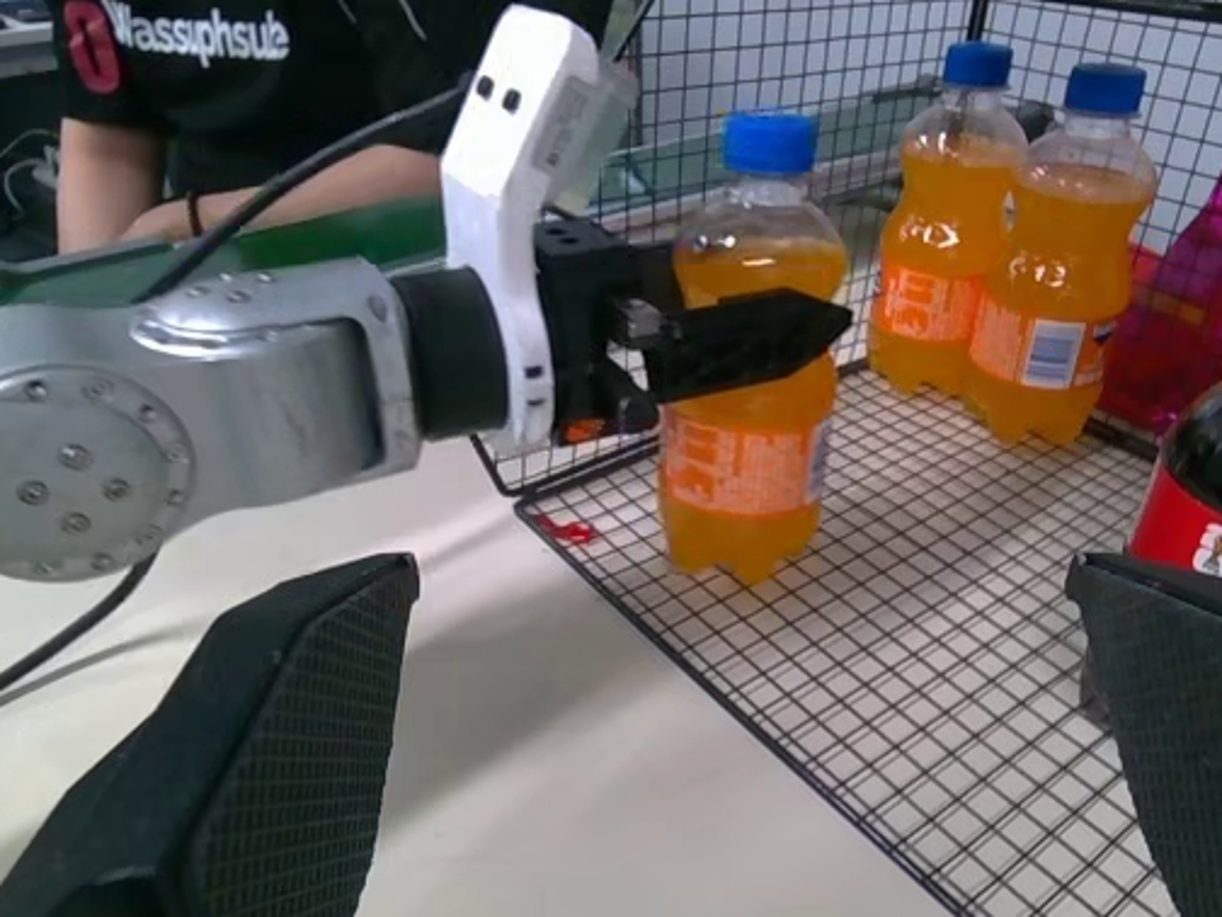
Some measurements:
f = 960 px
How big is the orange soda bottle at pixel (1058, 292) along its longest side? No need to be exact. 16 centimeters
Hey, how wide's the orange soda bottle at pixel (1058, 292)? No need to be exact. 5 centimeters
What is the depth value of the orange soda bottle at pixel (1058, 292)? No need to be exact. 41 centimeters
